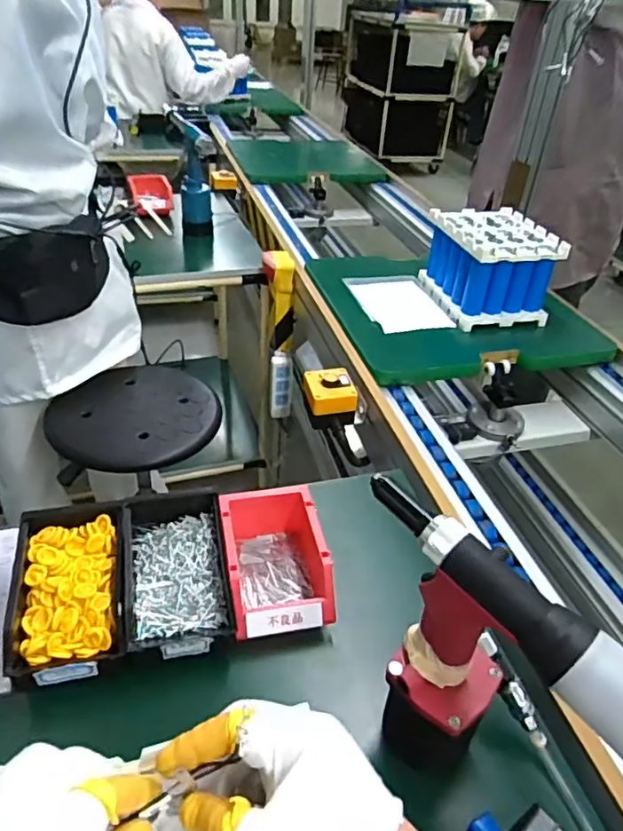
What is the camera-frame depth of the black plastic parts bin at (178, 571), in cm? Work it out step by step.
Edge pixels: (178, 494), (178, 643)
Real size parallel to the image plane ≈ 16.1 cm
Apparent size = 643 − 494 = 149 px
Focal length ≈ 580 px
Distance from the camera = focal length × real size ÷ apparent size = 580 × 16.1 ÷ 149 = 62.7 cm
